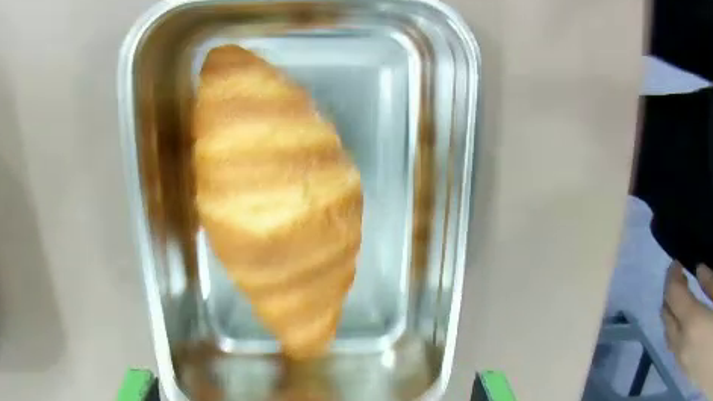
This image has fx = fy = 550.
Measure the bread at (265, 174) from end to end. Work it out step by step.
True span ≈ 12.2 cm
Edge pixels: (204, 64), (340, 311)
Span in the image = √((340 − 204)² + (311 − 64)²) = 282 px
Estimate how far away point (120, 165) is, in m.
0.253
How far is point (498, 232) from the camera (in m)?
0.268
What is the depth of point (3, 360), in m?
0.295
